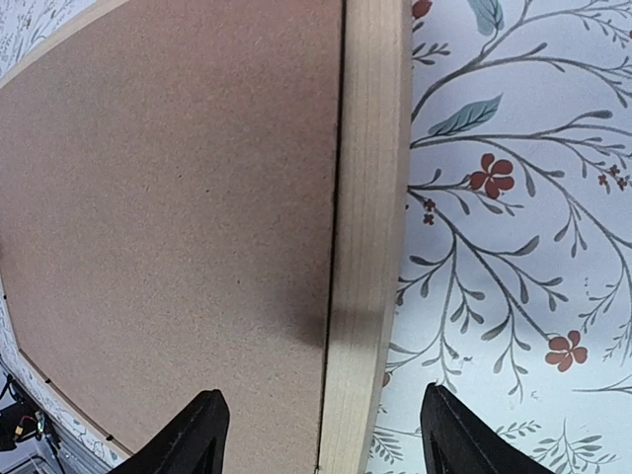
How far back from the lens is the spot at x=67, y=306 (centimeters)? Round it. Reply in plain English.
Seen from the camera, the spot at x=67, y=306 lies at a depth of 20 cm.

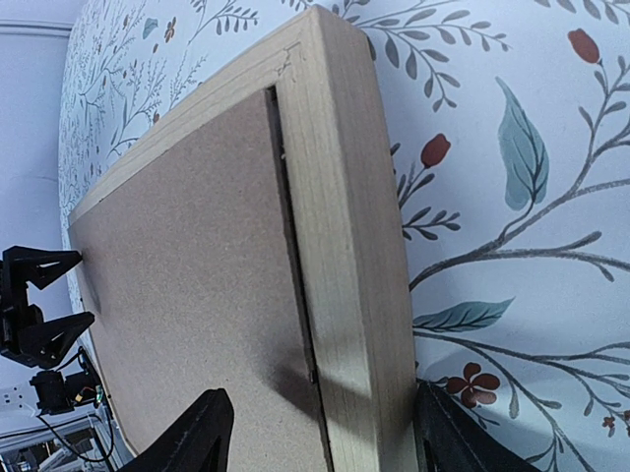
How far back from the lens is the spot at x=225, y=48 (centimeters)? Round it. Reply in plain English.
Seen from the camera, the spot at x=225, y=48 lies at a depth of 14 cm.

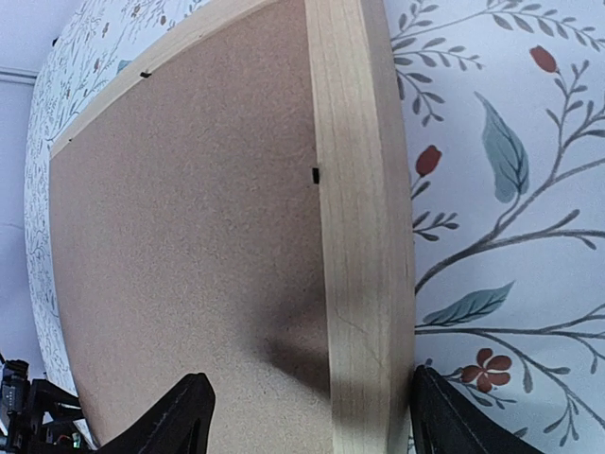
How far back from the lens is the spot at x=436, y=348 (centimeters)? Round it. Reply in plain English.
Seen from the camera, the spot at x=436, y=348 lies at a depth of 9 cm.

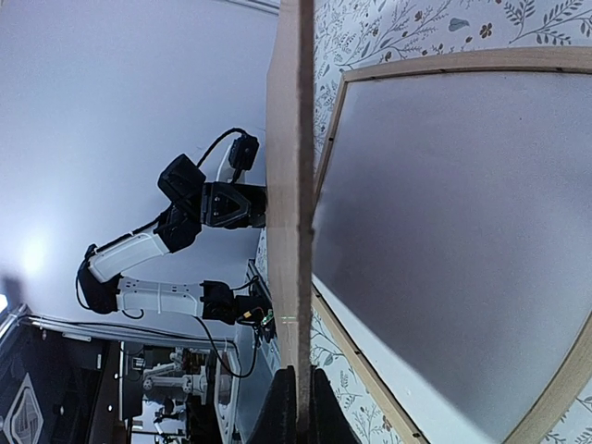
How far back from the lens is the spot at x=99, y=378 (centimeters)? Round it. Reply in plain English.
Seen from the camera, the spot at x=99, y=378 lies at a depth of 91 cm.

